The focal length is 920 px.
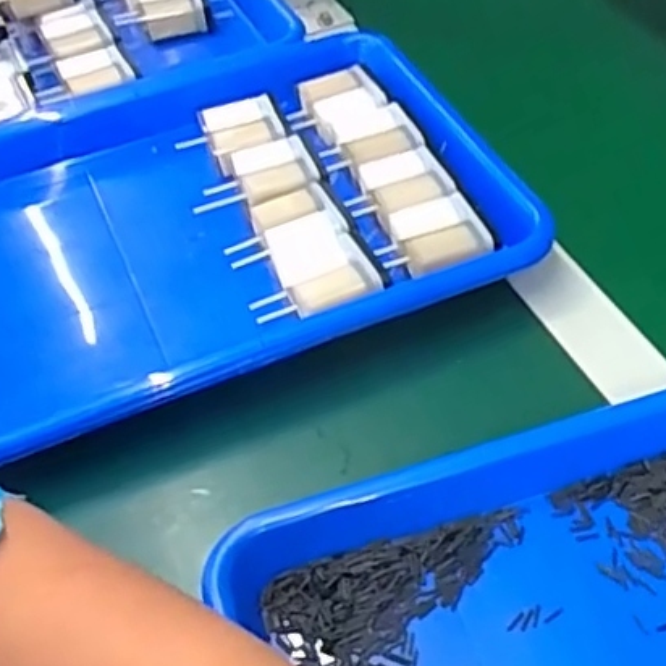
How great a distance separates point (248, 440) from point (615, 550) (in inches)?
7.10

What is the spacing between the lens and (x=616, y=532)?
377mm

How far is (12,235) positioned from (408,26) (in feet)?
1.279

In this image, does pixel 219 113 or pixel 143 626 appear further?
pixel 219 113

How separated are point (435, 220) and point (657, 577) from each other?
221 millimetres

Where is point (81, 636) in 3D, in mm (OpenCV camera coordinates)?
(-78, 95, 288)

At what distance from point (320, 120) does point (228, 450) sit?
0.744 feet

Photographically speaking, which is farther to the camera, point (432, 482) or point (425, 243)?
point (425, 243)

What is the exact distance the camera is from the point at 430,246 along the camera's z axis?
18.94 inches

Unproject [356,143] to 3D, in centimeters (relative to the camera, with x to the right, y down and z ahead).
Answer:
(1.4, -11.1, 55.1)

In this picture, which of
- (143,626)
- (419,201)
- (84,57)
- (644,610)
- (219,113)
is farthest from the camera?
(84,57)

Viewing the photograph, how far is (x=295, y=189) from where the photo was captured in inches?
20.63

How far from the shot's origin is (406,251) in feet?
1.591

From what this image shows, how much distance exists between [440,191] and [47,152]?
25.1 centimetres

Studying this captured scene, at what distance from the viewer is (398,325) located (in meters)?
0.483

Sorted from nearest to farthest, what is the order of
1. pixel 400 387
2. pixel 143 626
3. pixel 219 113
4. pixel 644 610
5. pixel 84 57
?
pixel 143 626
pixel 644 610
pixel 400 387
pixel 219 113
pixel 84 57

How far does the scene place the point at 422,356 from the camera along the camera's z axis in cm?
46.9

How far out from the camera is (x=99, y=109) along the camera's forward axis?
606mm

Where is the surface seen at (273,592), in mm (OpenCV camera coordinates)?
(-24, 107, 375)

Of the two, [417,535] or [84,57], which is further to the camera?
[84,57]

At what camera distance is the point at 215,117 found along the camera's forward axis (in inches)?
22.97

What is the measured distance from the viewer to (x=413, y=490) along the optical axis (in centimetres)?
38.4

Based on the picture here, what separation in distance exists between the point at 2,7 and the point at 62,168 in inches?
6.35
